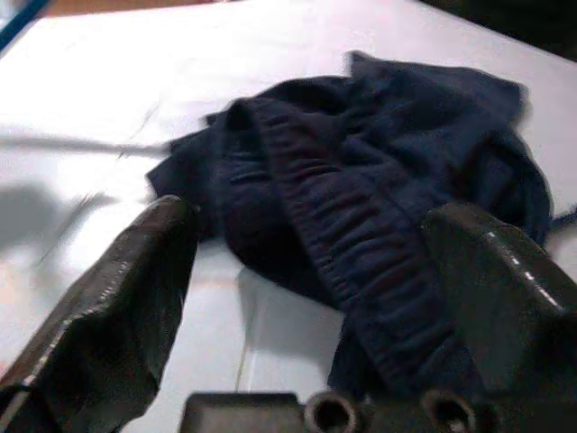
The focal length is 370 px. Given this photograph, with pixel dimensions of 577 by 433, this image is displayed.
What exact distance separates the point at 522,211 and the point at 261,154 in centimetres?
12.1

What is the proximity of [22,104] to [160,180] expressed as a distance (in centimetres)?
14.5

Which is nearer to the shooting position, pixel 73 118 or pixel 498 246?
pixel 498 246

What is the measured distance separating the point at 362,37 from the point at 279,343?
463 millimetres

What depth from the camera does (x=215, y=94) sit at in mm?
322

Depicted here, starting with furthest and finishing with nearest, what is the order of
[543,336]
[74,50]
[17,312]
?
[74,50] → [17,312] → [543,336]

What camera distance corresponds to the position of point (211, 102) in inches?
12.22

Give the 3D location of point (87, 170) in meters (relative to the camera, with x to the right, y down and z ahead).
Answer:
(-0.124, -0.026, 0.226)

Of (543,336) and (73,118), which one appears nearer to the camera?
(543,336)

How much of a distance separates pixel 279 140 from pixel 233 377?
0.101 metres

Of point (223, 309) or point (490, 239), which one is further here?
point (223, 309)

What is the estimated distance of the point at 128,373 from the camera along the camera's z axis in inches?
2.50

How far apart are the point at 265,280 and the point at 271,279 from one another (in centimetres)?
1.7

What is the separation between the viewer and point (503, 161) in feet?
0.563

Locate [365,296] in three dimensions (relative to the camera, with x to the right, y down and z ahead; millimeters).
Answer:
(27, 29, 126)

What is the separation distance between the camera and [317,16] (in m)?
0.539

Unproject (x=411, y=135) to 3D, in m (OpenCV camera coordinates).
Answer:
(0.062, -0.038, 0.181)

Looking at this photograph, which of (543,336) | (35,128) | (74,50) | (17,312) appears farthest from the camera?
(74,50)

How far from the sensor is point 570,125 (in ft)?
1.302

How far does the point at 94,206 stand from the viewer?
206 mm

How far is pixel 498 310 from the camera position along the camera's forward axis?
71 millimetres

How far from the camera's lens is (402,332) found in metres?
0.122

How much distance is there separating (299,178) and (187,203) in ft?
0.207
